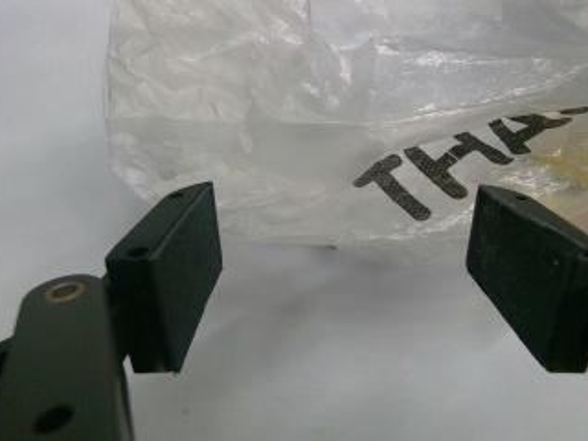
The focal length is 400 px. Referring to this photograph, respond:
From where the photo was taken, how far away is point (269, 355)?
0.134 m

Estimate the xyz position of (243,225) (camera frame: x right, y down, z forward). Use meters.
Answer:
(-0.019, 0.002, 0.158)

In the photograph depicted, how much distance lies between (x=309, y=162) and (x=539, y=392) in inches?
4.82

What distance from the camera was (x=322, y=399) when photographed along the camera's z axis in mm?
127

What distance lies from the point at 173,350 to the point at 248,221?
83 millimetres

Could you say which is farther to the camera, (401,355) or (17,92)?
(17,92)

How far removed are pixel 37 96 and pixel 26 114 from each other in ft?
0.040

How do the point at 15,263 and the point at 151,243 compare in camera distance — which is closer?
the point at 151,243

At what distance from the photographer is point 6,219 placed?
0.508 ft

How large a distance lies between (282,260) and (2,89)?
15.4cm

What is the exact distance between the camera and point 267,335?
138 mm

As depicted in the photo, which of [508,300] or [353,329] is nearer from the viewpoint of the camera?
[508,300]

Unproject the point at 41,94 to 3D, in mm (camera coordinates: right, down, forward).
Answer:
(-117, -58, 191)

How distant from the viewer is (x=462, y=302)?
15.2cm

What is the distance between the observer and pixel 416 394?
13.0 centimetres

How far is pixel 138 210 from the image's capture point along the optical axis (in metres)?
0.163

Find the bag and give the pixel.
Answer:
(370, 120)

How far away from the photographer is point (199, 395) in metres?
0.125
